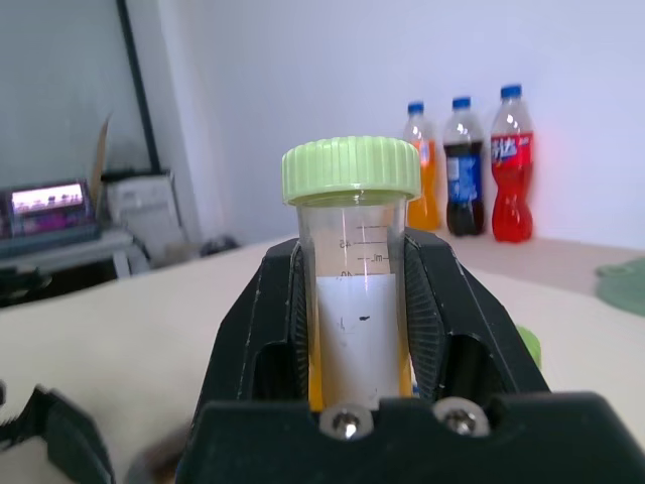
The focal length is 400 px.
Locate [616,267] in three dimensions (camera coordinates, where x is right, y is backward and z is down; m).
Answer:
(0.374, -0.496, 0.034)

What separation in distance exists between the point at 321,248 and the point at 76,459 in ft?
0.553

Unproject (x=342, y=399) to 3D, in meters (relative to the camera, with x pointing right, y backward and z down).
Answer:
(0.006, -0.089, 0.035)

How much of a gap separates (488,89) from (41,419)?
71.2 cm

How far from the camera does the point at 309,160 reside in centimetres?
8.3

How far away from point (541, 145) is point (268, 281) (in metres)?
0.663

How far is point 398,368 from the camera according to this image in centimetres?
9.1

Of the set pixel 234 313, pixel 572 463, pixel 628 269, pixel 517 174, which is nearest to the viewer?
pixel 572 463

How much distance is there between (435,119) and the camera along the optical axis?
75.1 cm

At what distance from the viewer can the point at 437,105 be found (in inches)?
29.13

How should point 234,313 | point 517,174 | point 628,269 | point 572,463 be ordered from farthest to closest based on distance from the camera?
1. point 517,174
2. point 628,269
3. point 234,313
4. point 572,463

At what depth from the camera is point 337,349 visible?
89mm

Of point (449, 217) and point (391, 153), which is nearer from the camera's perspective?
point (391, 153)

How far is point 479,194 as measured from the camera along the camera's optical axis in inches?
27.39

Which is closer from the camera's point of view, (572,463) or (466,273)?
(572,463)

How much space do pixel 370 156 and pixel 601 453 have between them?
59mm

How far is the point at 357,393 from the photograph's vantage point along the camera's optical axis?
88 millimetres

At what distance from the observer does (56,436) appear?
18.3cm

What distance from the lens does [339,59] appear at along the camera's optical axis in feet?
3.013

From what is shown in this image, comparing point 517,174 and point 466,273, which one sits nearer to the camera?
point 466,273

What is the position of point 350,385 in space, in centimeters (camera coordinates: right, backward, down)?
(0.7, -8.8, 3.2)

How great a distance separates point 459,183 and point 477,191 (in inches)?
1.35

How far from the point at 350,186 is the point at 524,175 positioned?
2.083 feet
